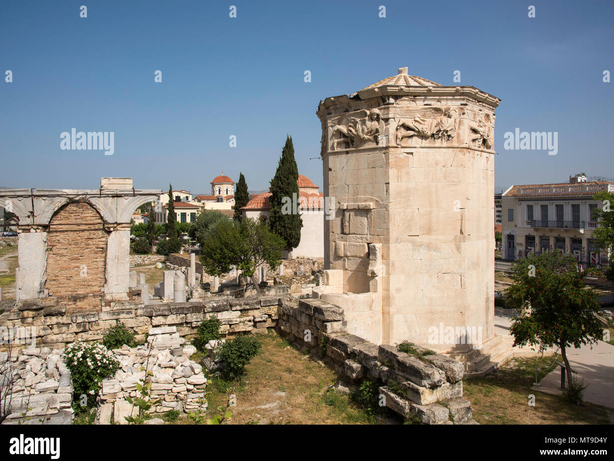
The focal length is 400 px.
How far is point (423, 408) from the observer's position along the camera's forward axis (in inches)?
176

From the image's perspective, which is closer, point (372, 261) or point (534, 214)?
point (372, 261)

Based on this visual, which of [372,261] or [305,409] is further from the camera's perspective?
[372,261]

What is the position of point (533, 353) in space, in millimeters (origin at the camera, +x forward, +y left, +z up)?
(10481, -5985, -3252)

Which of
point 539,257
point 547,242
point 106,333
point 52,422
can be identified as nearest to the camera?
point 52,422

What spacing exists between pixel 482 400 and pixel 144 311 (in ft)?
22.6

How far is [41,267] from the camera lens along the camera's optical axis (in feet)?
44.3

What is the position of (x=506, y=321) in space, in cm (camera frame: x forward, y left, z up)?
(1711, -861, -391)

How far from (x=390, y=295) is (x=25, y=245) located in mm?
12262

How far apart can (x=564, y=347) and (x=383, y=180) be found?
15.4ft

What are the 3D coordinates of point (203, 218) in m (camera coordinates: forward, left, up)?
(47.85, 12.41, 1.45)

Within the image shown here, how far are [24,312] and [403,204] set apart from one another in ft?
27.4

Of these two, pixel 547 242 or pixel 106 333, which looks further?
pixel 547 242

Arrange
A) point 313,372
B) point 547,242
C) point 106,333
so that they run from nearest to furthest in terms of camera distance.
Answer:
point 313,372, point 106,333, point 547,242

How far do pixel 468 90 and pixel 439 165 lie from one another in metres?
1.73

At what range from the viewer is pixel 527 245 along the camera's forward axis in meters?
36.5

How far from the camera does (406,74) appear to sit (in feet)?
31.9

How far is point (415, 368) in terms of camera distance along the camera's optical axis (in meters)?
4.80

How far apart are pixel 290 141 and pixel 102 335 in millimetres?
27515

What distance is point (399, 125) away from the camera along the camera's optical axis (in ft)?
27.5

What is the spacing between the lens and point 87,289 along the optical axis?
14017 millimetres

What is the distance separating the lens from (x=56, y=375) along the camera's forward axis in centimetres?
617
